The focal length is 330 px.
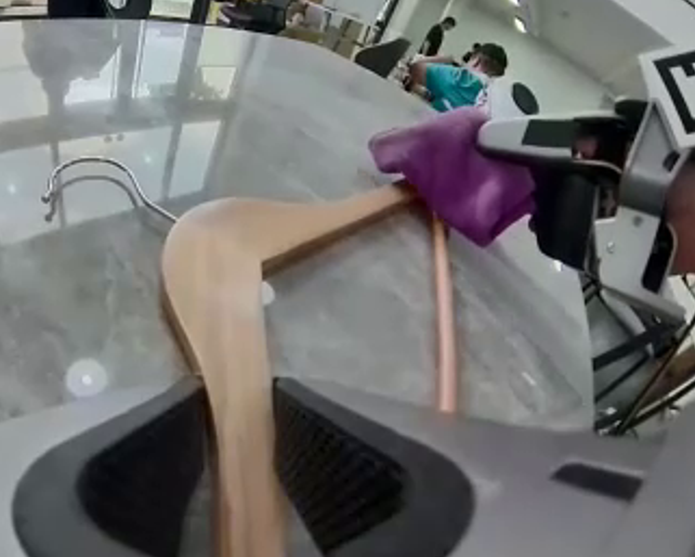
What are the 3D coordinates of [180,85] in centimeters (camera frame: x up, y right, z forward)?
(17.6, -14.3, 23.6)

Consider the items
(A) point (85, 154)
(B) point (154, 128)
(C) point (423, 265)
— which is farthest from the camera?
(C) point (423, 265)

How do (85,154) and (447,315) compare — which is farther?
(447,315)

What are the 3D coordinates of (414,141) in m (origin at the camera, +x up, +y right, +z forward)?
(0.110, 0.060, 0.267)

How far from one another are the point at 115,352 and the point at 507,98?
1774 millimetres

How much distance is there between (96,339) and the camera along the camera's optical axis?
0.09m

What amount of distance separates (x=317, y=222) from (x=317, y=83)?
1.151 feet

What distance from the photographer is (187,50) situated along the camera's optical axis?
0.30 metres

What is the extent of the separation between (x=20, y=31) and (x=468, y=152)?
0.47 m

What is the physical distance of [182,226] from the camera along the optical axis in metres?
0.13

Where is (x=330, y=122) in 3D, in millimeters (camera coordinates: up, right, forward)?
(169, -12, 337)

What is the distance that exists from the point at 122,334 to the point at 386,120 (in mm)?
448

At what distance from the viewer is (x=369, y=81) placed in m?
0.61

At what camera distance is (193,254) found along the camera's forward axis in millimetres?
128

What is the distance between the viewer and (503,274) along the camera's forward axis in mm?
303

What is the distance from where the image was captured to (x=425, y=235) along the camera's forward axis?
26.9 centimetres

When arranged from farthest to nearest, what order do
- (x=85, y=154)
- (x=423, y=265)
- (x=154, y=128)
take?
(x=423, y=265), (x=154, y=128), (x=85, y=154)

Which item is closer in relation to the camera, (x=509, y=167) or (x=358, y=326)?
(x=358, y=326)

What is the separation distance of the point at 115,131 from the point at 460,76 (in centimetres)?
183.9

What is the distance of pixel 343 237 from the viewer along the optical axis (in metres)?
0.20

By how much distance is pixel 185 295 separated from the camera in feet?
0.38

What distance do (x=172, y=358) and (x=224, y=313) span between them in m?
0.03

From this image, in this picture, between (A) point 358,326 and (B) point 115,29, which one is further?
(B) point 115,29
